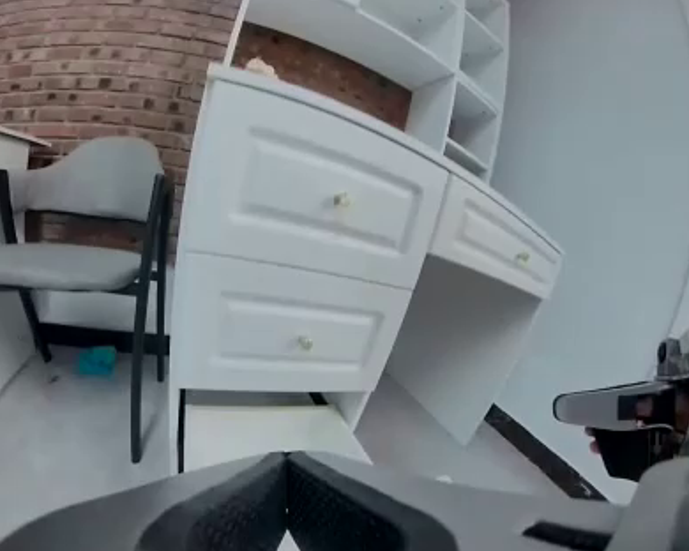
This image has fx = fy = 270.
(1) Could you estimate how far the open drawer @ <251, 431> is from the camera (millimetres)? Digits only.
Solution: 416
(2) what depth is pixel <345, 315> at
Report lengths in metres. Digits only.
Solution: 0.439
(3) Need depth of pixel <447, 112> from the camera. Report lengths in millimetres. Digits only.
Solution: 894
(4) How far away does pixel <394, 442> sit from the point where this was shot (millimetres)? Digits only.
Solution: 800
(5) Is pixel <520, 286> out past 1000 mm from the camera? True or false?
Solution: false
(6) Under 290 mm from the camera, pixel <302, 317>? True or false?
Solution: false
